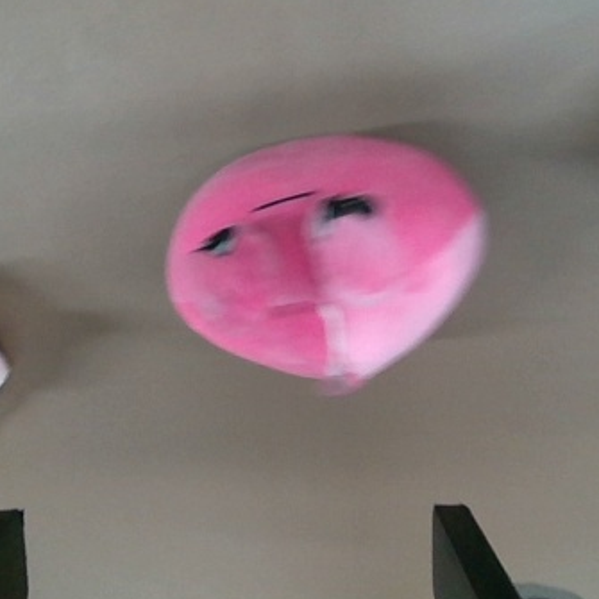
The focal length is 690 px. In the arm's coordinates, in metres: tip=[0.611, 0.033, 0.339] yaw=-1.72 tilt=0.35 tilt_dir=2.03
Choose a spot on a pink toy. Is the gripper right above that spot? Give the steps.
Pink toy: at (326, 251)
Where the gripper would land: (355, 286)
Error right in the image ~ -0.014 m
Error up in the image ~ 0.017 m
Image right, in the arm's axes = (cos(yaw), sin(yaw)) = (cos(-1.72), sin(-1.72)) = (-0.149, -0.989)
Image up, in the arm's axes = (-sin(yaw), cos(yaw)) = (0.989, -0.149)
Move = error right * image right + error up * image up = -0.014 * (-0.149, -0.989) + 0.017 * (0.989, -0.149) = (0.019, 0.011) m
Goal = tip + move = (0.611, 0.033) + (0.019, 0.011) = (0.630, 0.044) m
Length of the move = sqrt(0.019**2 + 0.011**2) = 0.022 m
Lined up (within 0.02 m)? 0.022 >= 0.02, so no
